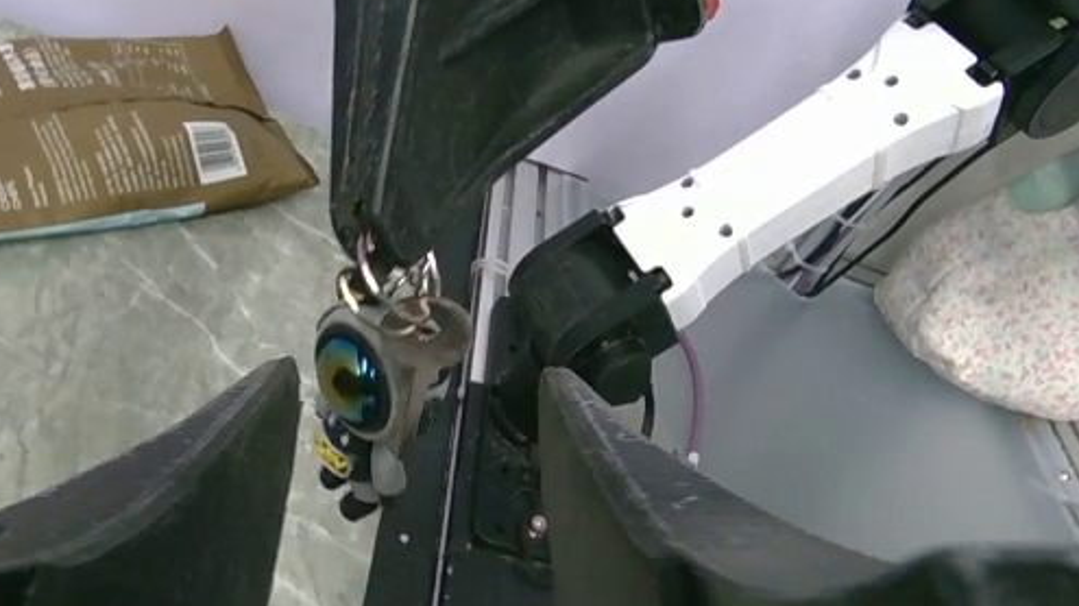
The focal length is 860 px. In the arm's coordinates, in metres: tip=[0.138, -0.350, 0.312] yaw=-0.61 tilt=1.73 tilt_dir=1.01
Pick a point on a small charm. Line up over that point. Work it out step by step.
Small charm: pixel (360, 389)
Going straight down, the gripper lands at: (416, 385)
Error right in the image ≈ -0.010 m
Error up in the image ≈ -0.002 m
Image right, in the arm's axes = (cos(yaw), sin(yaw)) = (cos(-0.61), sin(-0.61)) = (0.820, -0.573)
Image up, in the arm's axes = (-sin(yaw), cos(yaw)) = (0.573, 0.820)
Move = error right × image right + error up × image up = -0.010 × (0.820, -0.573) + (-0.002) × (0.573, 0.820) = (-0.009, 0.004) m
Target = tip + move = (0.138, -0.350) + (-0.009, 0.004) = (0.129, -0.346) m
Distance to move = √((-0.009)² + 0.004²) = 0.010 m
Lined up before moving (within 0.02 m)? 0.010 < 0.02, so yes
